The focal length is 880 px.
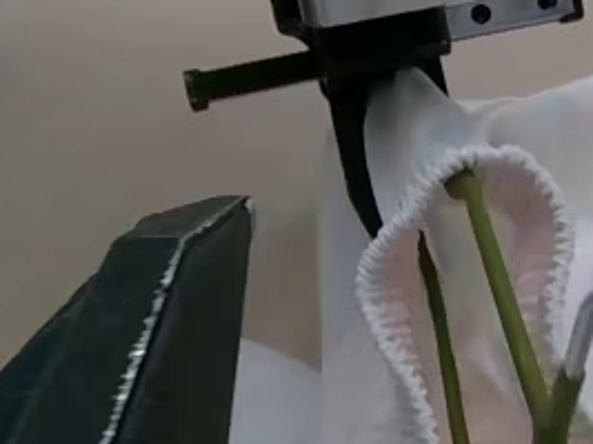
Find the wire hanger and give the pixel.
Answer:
[514, 320]

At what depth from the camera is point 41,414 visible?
6.4cm

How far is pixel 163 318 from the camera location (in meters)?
0.070

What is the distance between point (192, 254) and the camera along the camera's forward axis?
78mm

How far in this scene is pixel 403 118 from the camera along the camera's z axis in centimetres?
22.7

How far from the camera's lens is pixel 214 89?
249mm

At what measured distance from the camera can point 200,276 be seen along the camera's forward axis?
0.257 ft

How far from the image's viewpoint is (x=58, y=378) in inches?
2.59

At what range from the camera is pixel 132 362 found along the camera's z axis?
66mm
